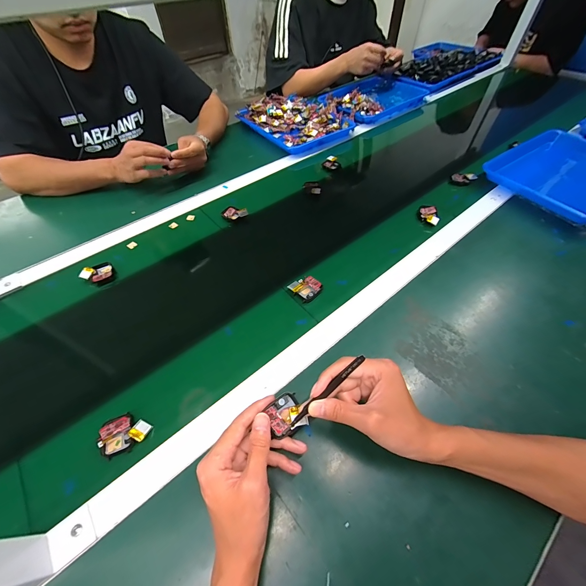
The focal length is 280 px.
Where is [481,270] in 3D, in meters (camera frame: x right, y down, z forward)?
(0.339, -0.040, 0.496)

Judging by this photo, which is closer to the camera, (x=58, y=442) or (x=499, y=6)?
(x=58, y=442)

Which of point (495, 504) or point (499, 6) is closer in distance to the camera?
point (495, 504)

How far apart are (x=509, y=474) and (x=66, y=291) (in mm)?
715

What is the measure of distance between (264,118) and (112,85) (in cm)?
40.4

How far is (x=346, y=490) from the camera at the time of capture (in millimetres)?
311

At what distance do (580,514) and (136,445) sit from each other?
47.8cm

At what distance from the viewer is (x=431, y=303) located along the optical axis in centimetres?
45.5

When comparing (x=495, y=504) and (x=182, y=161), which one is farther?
(x=182, y=161)

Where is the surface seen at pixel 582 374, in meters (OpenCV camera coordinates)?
(0.405, 0.113, 0.384)

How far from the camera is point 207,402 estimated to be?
1.221 feet

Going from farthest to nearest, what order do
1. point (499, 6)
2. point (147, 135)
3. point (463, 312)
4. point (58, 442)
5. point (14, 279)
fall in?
point (499, 6) > point (147, 135) > point (14, 279) > point (463, 312) > point (58, 442)

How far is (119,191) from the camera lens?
674mm

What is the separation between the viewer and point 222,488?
249 mm

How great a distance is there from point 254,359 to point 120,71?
0.822 metres

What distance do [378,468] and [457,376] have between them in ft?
0.551

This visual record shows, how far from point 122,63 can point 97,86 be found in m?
0.088

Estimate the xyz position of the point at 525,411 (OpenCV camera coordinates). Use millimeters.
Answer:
(303, 154, 358)

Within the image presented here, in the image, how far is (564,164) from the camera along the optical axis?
77.5cm

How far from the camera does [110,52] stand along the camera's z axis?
27.06 inches

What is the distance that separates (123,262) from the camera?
1.762 ft

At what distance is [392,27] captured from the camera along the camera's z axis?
1716 millimetres

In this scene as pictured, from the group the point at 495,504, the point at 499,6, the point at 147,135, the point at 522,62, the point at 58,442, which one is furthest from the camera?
the point at 499,6
